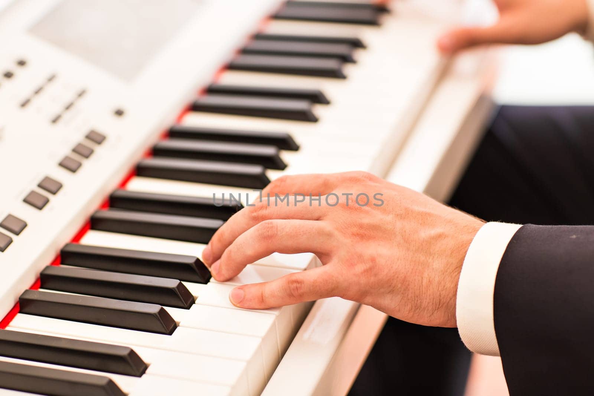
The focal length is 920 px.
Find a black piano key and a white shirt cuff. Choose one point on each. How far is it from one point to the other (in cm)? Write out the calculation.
Black piano key: pixel (117, 286), depth: about 54.2 cm
White shirt cuff: pixel (482, 287), depth: about 51.2 cm
Gap in the image plane: about 20.9 cm
Depth gap = 54.2 - 51.2 = 3.0 cm
Distance = sqrt(gap in the image plane^2 + depth gap^2) = sqrt(20.9^2 + 3.0^2) = 21.1 cm
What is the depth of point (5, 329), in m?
0.53
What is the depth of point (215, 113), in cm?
69.6
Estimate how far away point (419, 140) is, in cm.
67.9
